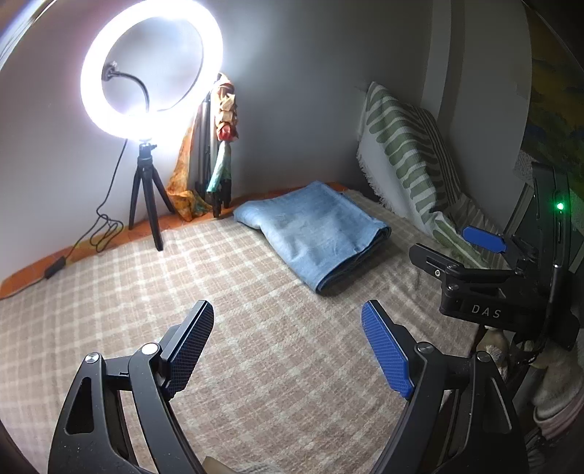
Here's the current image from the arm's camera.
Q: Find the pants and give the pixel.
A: <313, 233>
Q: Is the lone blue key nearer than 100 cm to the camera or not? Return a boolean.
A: I can't spot any lone blue key.
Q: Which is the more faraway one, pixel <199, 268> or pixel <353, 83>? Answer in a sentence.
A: Of pixel <199, 268> and pixel <353, 83>, the one with the larger depth is pixel <353, 83>.
